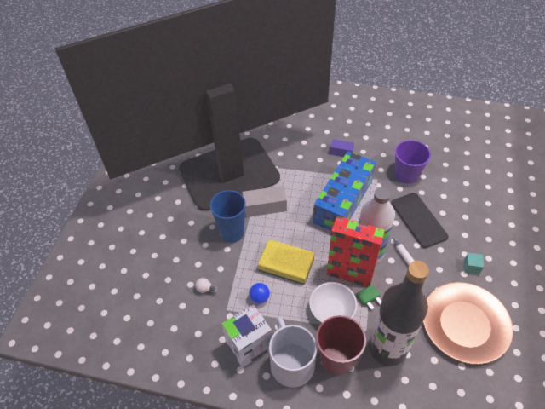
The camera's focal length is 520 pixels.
The distance from the camera to the plate seen at (468, 323) comes out to 1048 mm.
The distance between the lens and the monitor seen at (203, 88) is 1068 mm.
The camera sees the point at (389, 248) at a depth of 1164 mm.
